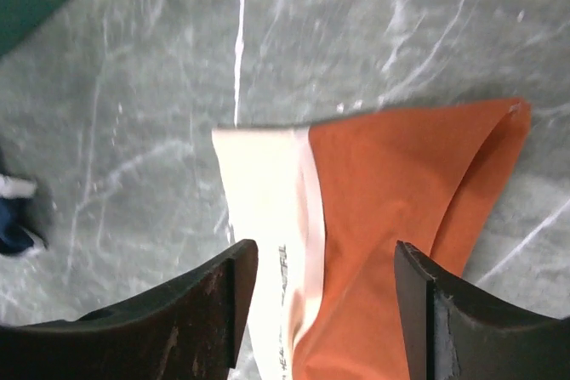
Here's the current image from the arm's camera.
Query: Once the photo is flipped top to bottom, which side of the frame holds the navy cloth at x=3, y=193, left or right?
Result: left
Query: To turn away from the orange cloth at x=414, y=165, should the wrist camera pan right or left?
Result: left
